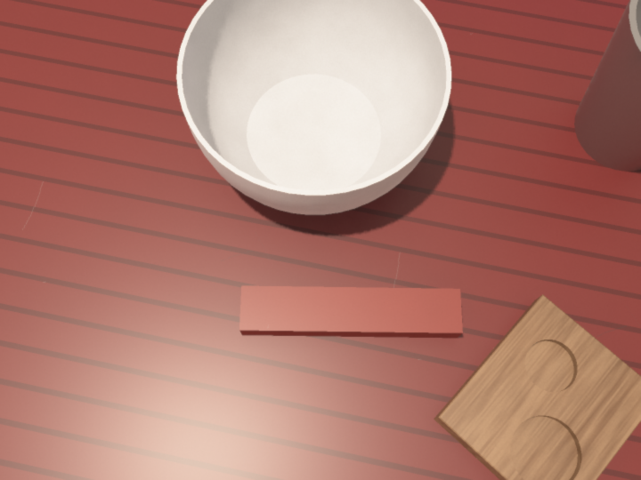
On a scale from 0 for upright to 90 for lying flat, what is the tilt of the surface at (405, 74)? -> 25 degrees
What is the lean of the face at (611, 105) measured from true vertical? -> 7 degrees
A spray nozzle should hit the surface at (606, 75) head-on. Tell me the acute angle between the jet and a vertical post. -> 83 degrees
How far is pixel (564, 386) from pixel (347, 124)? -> 18 cm
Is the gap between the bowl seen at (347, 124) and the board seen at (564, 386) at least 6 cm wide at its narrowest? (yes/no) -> Yes
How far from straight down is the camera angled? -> 18 degrees
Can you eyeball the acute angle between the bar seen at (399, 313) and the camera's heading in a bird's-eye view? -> 88 degrees
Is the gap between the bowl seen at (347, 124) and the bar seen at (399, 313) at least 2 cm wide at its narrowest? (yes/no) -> Yes
